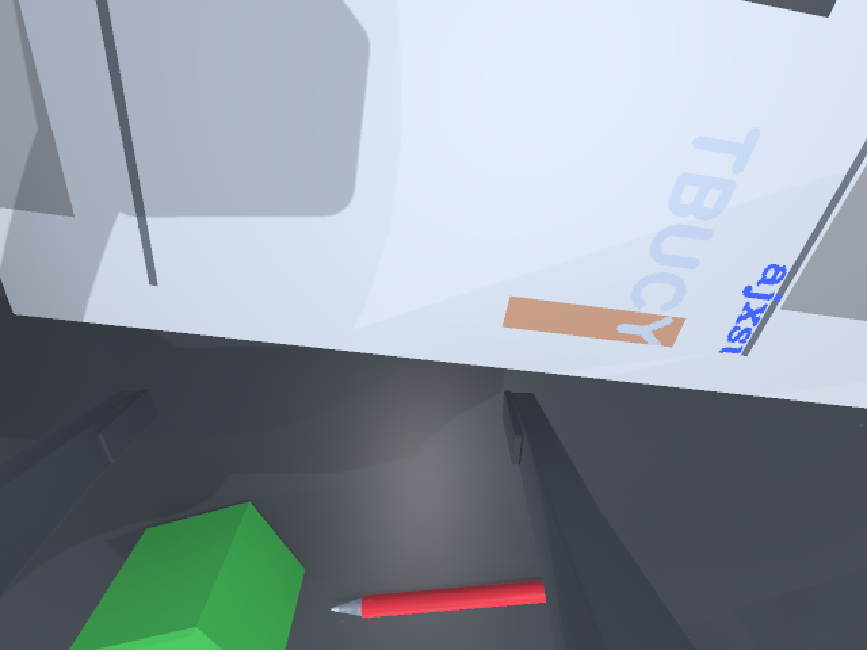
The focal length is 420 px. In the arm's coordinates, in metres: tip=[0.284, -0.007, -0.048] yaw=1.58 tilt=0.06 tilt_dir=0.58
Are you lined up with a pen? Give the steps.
Pen: pixel (446, 599)
Where the gripper would land: (335, 377)
Error right in the image ≈ 0.033 m
Error up in the image ≈ -0.105 m
Image right, in the arm's axes = (cos(yaw), sin(yaw)) = (cos(1.58), sin(1.58)) = (-0.009, 1.000)
Image up, in the arm's axes = (-sin(yaw), cos(yaw)) = (-1.000, -0.009)
Move = error right × image right + error up × image up = 0.033 × (-0.009, 1.000) + (-0.105) × (-1.000, -0.009) = (0.105, 0.034) m
New position = tip + move = (0.284, -0.007) + (0.105, 0.034) = (0.389, 0.027) m
Length of the move = √(0.105² + 0.034²) = 0.110 m
Lined up (within 0.02 m)? 0.110 ≥ 0.02, so no
